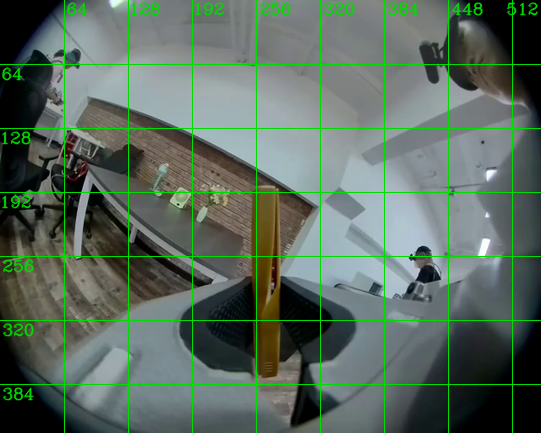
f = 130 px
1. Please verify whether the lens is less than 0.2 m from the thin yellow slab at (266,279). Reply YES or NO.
YES
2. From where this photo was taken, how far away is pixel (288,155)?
roughly 1.240 m
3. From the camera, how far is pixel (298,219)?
roughly 1.393 m
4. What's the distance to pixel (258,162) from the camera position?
roughly 1.194 m
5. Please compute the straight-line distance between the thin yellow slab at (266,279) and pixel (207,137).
roughly 1.464 m
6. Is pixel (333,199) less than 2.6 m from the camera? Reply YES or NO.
YES
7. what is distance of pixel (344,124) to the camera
roughly 1.364 m
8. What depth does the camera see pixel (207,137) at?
roughly 1.109 m
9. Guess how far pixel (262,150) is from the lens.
roughly 1.199 m
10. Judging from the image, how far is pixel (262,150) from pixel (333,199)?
roughly 0.871 m
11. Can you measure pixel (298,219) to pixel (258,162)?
roughly 0.740 m
